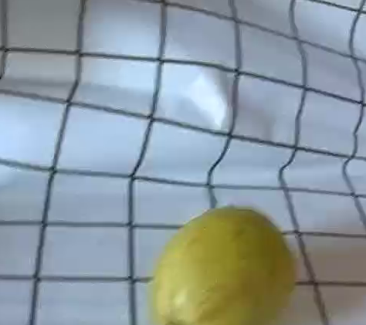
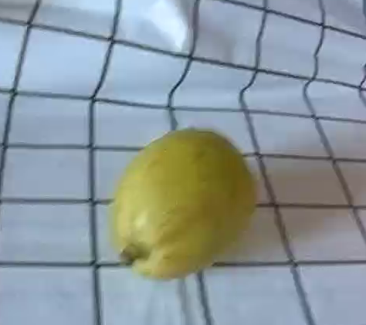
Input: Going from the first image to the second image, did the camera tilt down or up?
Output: Down
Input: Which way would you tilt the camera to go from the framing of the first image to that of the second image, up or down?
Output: Down
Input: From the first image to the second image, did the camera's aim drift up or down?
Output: Down
